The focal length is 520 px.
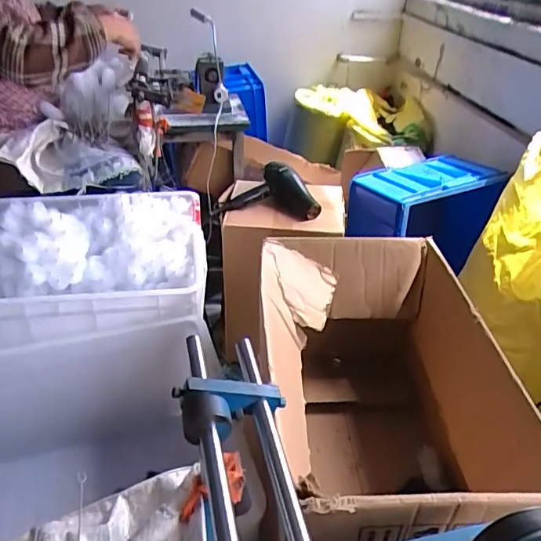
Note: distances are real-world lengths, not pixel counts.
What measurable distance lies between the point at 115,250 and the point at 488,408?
0.794m

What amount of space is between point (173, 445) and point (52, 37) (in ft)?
2.916

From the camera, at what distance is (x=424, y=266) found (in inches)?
37.60

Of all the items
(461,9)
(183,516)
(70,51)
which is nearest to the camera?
(183,516)

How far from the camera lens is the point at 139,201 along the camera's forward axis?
1.102 meters

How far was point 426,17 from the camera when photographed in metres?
1.936

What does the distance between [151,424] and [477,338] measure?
0.629m

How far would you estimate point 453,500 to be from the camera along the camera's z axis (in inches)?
20.38

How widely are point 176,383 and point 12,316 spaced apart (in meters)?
0.303

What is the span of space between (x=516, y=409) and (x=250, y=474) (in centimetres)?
60.8

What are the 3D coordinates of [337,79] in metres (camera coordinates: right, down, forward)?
(0.309, -0.880, 2.379)

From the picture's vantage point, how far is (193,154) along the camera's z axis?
158.6 centimetres

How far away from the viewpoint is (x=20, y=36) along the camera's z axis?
1053 millimetres

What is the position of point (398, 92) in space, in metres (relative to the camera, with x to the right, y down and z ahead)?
(0.613, -0.849, 2.467)

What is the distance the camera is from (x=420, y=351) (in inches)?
39.09

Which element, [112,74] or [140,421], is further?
[112,74]

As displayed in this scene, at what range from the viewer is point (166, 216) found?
3.580ft

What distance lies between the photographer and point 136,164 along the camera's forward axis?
4.331 feet

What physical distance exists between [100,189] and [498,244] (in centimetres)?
90.7

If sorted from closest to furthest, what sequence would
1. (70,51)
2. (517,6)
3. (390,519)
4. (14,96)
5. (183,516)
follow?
(183,516)
(390,519)
(70,51)
(14,96)
(517,6)

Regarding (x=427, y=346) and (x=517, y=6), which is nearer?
(x=427, y=346)

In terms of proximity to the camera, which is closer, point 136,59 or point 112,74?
point 136,59

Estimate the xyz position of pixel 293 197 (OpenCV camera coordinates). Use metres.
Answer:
(0.062, -0.194, 1.380)
